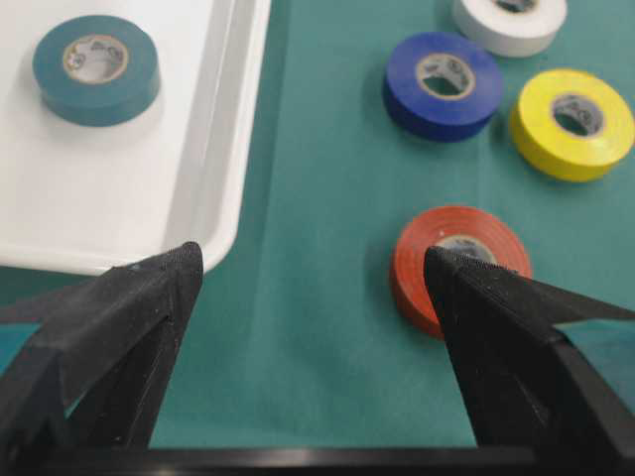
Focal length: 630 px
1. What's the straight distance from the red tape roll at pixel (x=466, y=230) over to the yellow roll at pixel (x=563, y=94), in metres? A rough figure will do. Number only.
0.12
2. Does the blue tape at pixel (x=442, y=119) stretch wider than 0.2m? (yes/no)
No.
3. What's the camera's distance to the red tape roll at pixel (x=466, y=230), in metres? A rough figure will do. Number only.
0.34
